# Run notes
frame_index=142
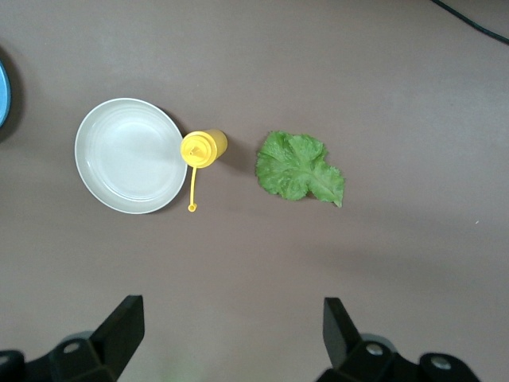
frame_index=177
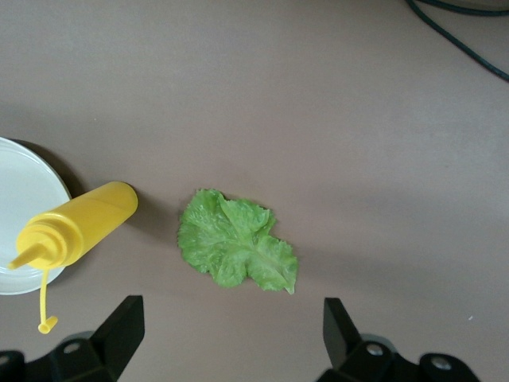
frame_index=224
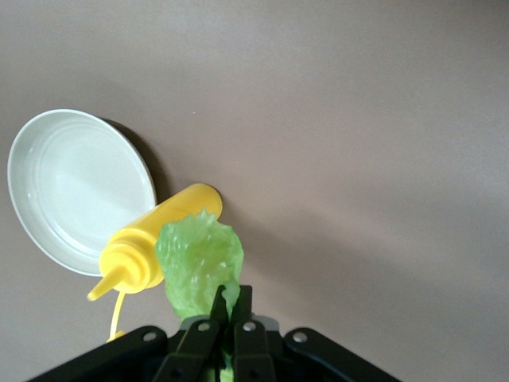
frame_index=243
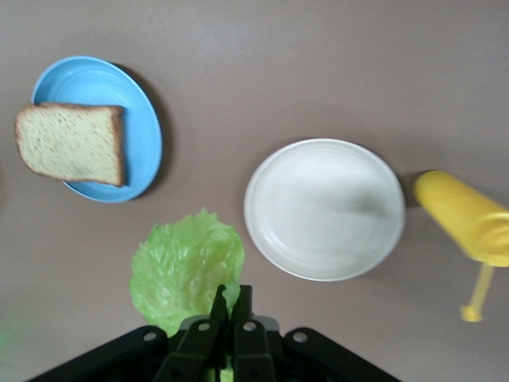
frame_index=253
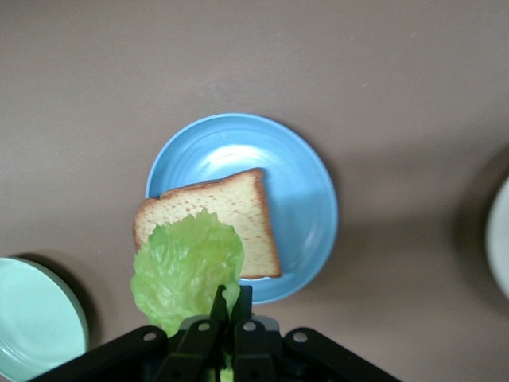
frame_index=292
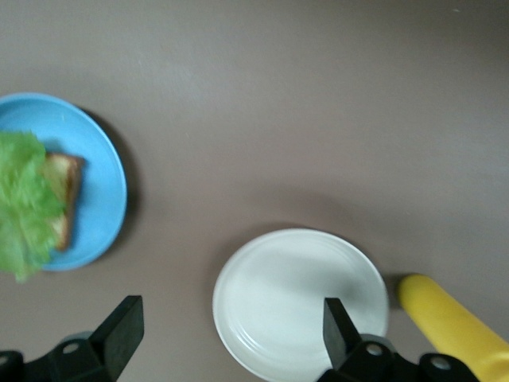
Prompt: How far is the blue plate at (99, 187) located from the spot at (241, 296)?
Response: 21 centimeters

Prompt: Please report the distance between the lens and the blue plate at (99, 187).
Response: 36 centimeters

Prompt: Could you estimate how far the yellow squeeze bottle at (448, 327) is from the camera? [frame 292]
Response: 28 centimeters

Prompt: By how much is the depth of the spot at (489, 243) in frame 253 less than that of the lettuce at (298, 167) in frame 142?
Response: 25 centimeters

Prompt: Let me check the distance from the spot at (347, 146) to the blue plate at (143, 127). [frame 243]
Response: 27 centimeters

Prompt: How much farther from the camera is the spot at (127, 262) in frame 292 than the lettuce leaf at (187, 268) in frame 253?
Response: 23 centimeters

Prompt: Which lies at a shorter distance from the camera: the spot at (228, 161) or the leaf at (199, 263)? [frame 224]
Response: The leaf at (199, 263)

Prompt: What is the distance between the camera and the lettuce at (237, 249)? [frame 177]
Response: 37 centimeters

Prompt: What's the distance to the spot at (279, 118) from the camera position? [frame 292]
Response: 34 centimeters

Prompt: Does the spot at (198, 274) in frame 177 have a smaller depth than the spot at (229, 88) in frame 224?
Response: No

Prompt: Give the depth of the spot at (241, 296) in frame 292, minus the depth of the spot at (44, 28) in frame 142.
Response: -14 centimeters

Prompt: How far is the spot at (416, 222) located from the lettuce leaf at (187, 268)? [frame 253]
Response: 24 centimeters

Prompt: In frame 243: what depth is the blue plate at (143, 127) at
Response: 42 centimeters

